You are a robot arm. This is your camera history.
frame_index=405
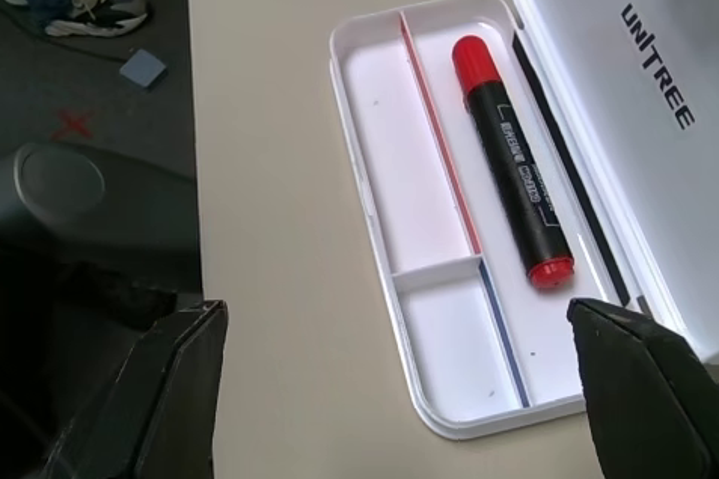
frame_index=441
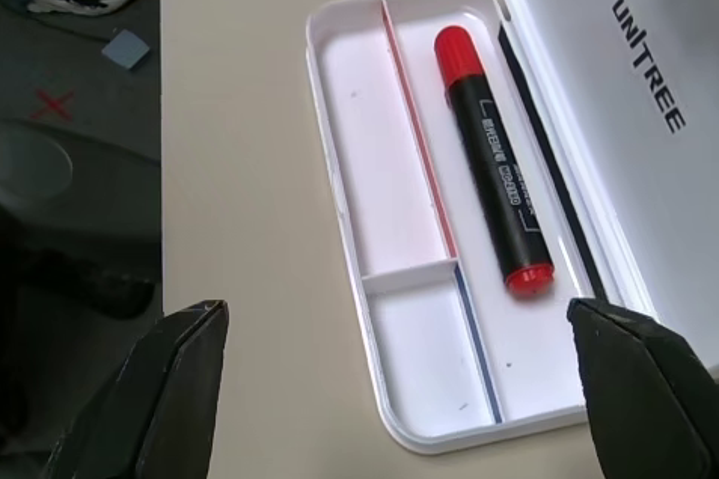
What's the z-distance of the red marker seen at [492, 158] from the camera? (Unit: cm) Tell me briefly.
About 23 centimeters.
